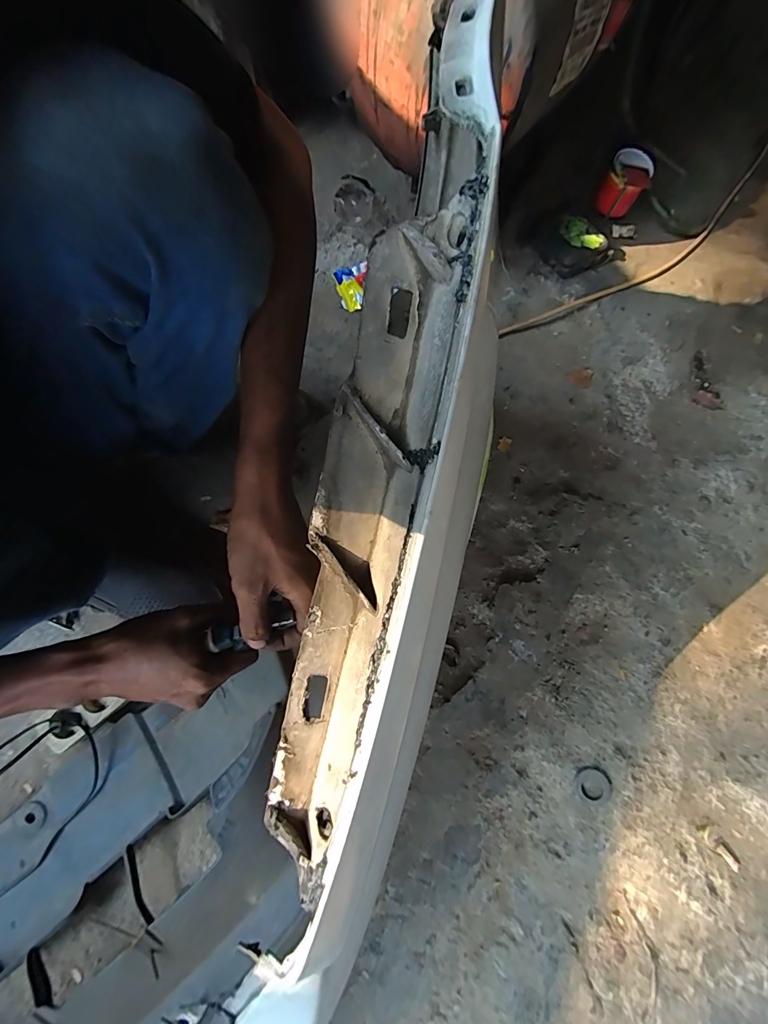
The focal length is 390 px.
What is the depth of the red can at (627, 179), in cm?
71.3
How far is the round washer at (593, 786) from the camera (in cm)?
50.8
